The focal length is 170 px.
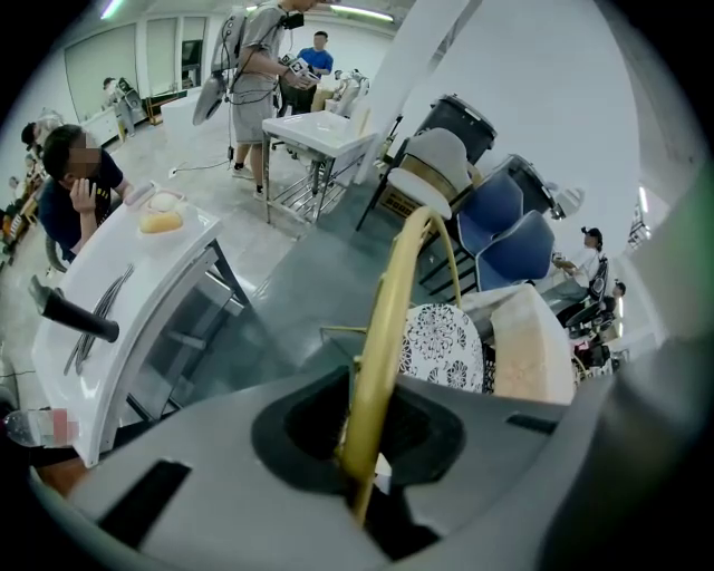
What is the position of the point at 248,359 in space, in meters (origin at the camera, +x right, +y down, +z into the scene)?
(-0.443, 0.311, 0.607)

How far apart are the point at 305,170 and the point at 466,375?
1.85 m

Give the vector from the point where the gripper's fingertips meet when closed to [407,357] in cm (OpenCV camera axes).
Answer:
(11.7, 11.2, 25.0)

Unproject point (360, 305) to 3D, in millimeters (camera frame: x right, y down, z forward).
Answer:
(37, 98, 847)

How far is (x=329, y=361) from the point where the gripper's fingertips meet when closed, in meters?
0.66

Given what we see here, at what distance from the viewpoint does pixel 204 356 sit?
0.56 m

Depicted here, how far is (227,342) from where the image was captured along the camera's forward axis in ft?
1.99

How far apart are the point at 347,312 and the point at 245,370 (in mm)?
523

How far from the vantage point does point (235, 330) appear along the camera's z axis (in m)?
0.64

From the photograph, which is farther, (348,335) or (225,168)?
(225,168)

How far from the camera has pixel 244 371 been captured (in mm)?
583

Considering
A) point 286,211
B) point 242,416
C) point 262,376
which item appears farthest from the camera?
point 286,211

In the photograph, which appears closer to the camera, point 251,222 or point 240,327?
point 240,327

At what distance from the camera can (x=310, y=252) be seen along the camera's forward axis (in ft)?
2.95

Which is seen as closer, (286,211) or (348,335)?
(348,335)

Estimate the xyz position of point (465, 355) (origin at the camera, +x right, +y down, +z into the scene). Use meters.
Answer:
(0.310, 0.193, 0.396)

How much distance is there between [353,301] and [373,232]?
51.2cm

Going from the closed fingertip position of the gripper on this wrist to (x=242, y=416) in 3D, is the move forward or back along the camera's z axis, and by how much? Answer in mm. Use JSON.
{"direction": "back", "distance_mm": 63}

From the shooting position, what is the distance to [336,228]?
1019 millimetres

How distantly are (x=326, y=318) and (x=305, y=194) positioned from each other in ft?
3.20

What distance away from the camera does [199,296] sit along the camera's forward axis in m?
0.57

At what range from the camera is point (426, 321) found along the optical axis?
0.39 metres

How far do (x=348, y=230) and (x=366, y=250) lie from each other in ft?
0.59

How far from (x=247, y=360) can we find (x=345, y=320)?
473 mm

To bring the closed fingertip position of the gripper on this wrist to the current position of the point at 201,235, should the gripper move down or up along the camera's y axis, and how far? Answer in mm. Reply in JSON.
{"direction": "up", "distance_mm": 170}

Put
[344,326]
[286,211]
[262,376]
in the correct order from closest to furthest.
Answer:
[262,376] → [344,326] → [286,211]

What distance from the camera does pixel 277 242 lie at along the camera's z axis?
0.94 meters
